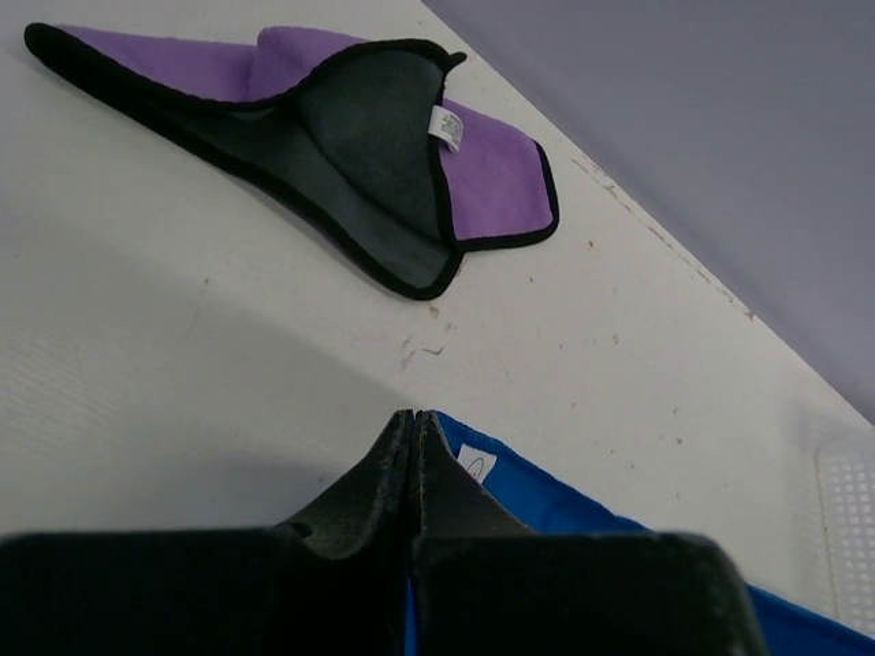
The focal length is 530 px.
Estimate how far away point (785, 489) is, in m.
0.538
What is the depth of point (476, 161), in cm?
40.7
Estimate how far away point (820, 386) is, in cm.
64.3
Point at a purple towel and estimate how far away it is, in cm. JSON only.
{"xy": [317, 115], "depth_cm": 32.0}
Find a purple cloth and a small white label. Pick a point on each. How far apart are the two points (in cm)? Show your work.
Purple cloth: pixel (496, 176), depth ≈ 41.5 cm
Small white label: pixel (445, 126), depth ≈ 37.7 cm
Gap in the image plane ≈ 4.7 cm
Depth gap = 41.5 − 37.7 = 3.8 cm
Straight-line distance = √(gap in the image plane² + depth gap²) = √(4.7² + 3.8²) = 6.0 cm
